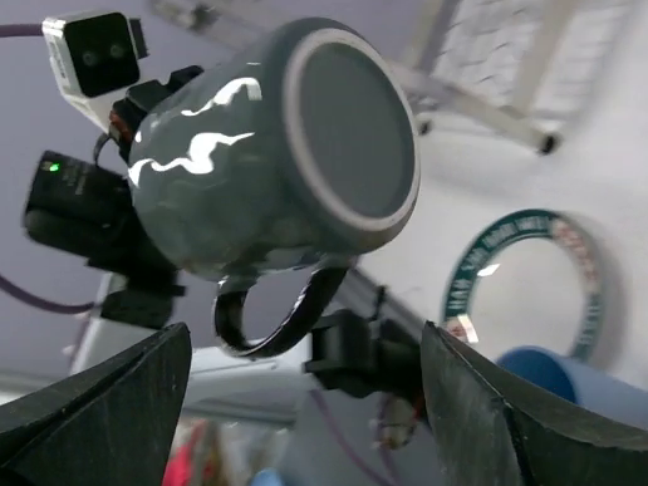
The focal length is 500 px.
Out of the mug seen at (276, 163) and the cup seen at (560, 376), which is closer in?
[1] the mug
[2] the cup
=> [1]
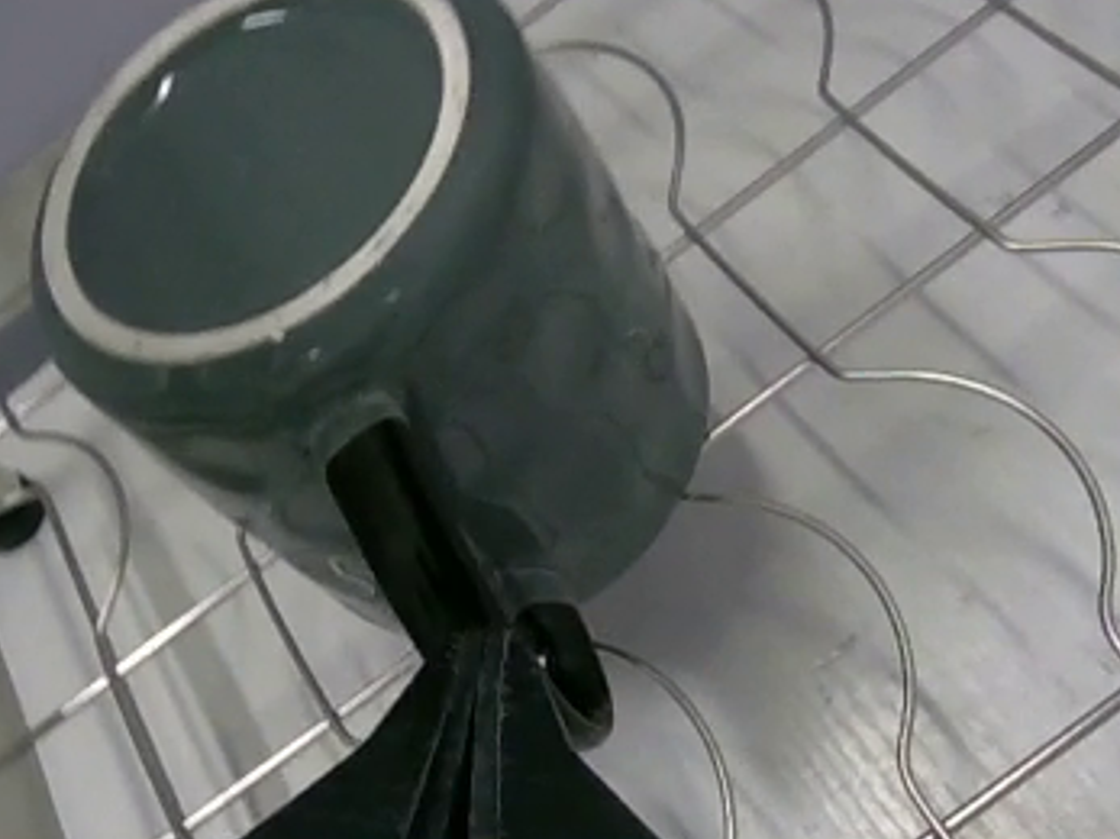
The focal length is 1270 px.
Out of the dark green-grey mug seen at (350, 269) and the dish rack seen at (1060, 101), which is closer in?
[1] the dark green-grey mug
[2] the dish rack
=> [1]
